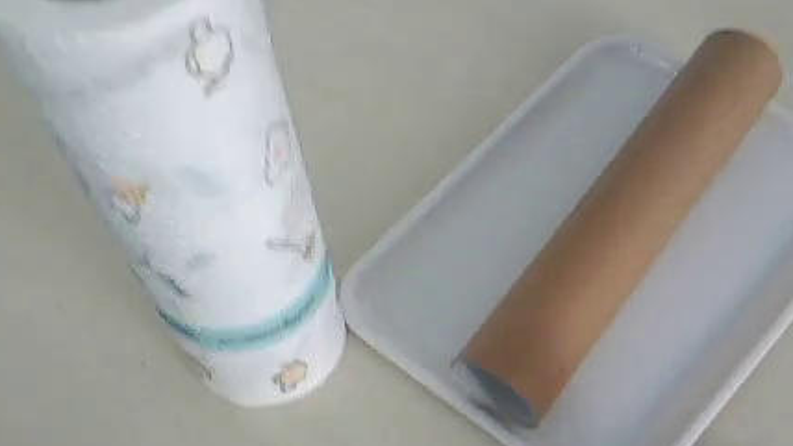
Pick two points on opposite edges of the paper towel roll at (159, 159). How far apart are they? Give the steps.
Actual size ≈ 7.9 cm
Endpoints: (93, 198), (282, 89)
Apparent size = √((282 - 93)² + (198 - 89)²) = 218 px
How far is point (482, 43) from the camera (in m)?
0.584
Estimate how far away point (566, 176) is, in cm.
52.5
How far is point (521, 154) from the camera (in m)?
0.534
